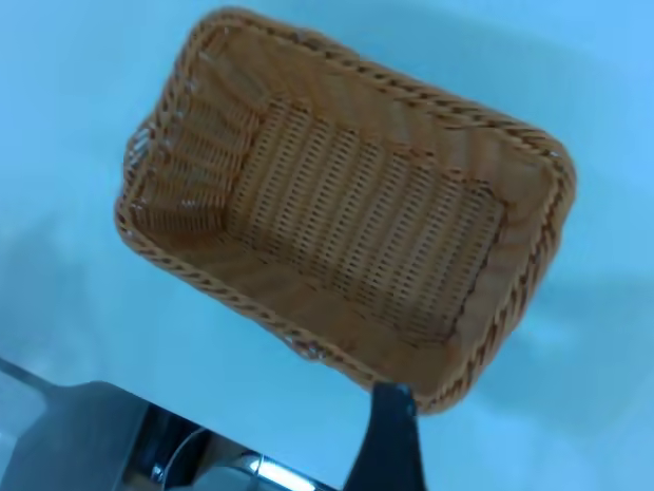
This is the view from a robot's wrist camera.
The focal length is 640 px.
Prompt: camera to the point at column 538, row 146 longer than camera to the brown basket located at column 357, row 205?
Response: No.

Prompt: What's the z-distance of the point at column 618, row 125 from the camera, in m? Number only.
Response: 0.522

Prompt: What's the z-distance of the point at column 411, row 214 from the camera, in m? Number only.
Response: 0.554

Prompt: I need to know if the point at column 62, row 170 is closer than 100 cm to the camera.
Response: Yes.

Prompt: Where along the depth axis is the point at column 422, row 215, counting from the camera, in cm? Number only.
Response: 55.1

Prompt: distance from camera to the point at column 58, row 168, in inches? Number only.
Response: 26.4

